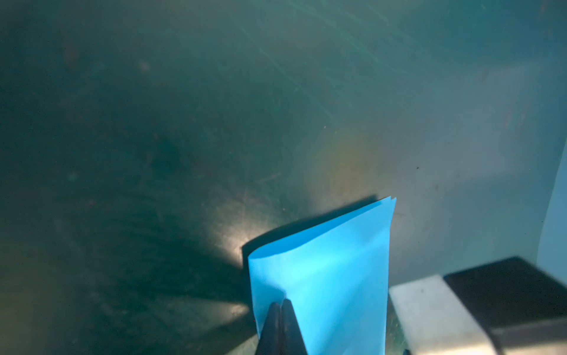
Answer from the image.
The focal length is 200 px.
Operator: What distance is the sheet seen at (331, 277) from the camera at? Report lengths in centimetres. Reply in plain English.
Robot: Seen from the camera, the sheet seen at (331, 277) lies at a depth of 10.5 centimetres.
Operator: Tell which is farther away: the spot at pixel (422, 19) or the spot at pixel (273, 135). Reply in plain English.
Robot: As for the spot at pixel (422, 19) and the spot at pixel (273, 135), the farther away is the spot at pixel (422, 19).
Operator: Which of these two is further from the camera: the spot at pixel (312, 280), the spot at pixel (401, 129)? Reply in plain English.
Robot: Of the spot at pixel (312, 280) and the spot at pixel (401, 129), the more distant from the viewpoint is the spot at pixel (401, 129).
